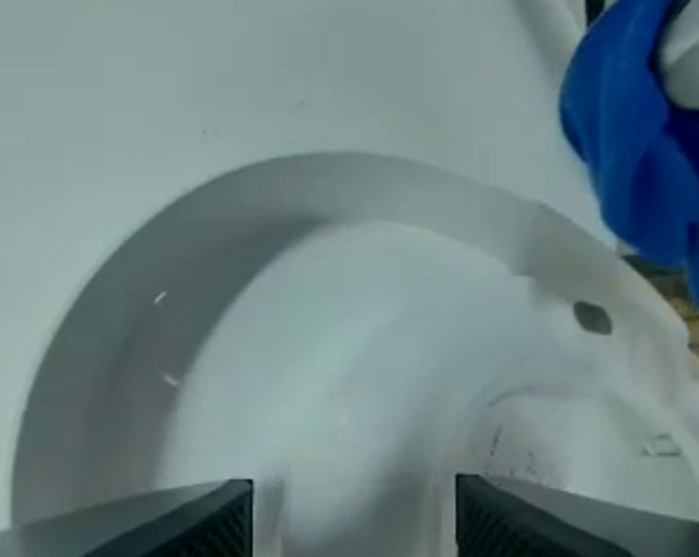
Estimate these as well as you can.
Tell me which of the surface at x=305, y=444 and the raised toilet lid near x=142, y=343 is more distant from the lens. The surface at x=305, y=444.
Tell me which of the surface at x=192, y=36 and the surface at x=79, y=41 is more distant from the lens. The surface at x=192, y=36.
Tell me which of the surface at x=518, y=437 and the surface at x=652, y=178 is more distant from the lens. The surface at x=518, y=437.
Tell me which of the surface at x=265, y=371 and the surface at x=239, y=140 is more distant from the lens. The surface at x=239, y=140.
